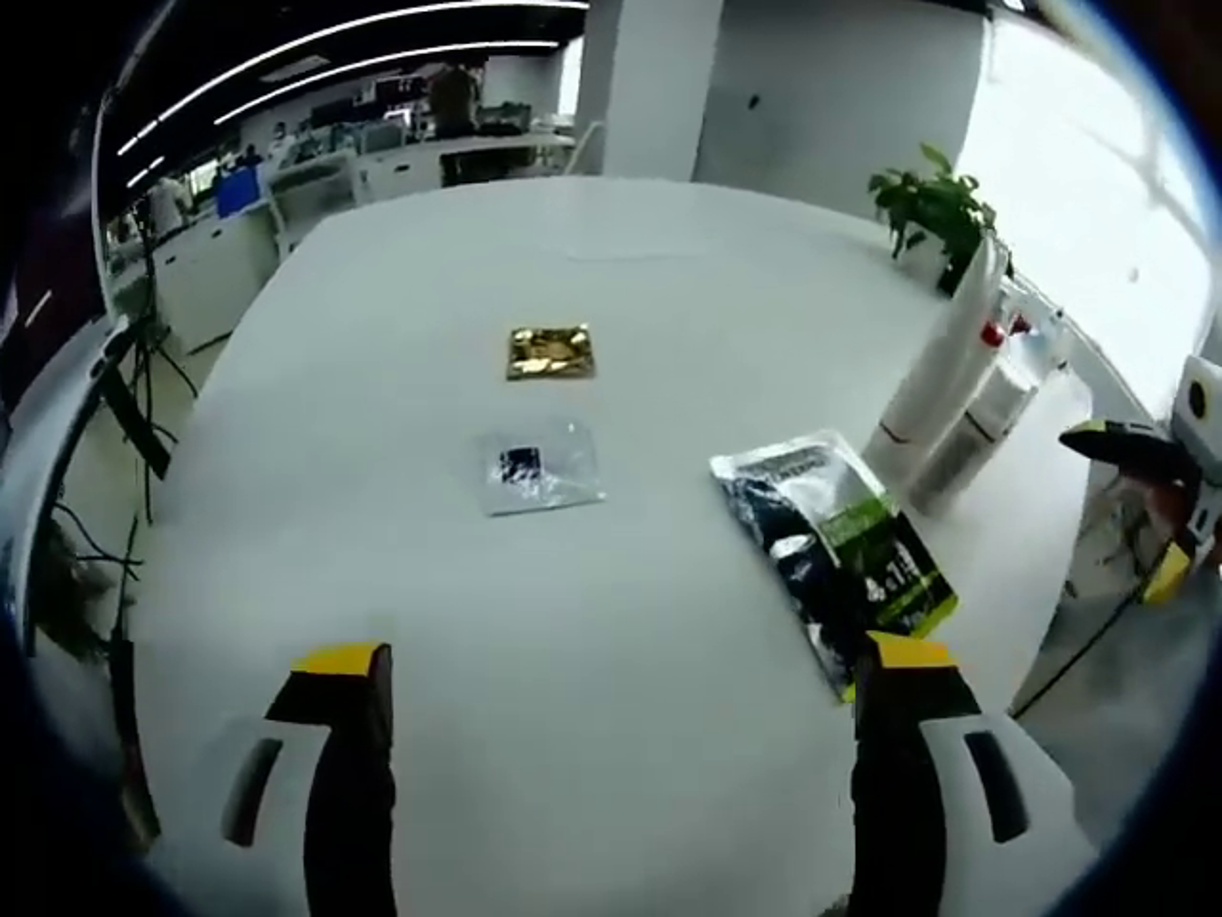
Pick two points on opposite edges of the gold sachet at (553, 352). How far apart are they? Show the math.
Physical span ≈ 6.6 cm
Opposite edges: (508, 354), (592, 351)
Apparent span = √((592 − 508)² + (354 − 351)²) = 84 px
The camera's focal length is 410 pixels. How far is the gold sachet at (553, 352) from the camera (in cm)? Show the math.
Distance from the camera = focal length × physical span ÷ apparent span = 410 × 6.6 ÷ 84 = 32.2 cm
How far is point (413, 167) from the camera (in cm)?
148.3
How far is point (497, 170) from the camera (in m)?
2.341
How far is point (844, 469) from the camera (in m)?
0.247
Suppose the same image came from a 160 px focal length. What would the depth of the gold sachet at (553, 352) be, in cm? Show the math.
Distance from the camera = focal length × physical span ÷ apparent span = 160 × 6.6 ÷ 84 = 12.6 cm
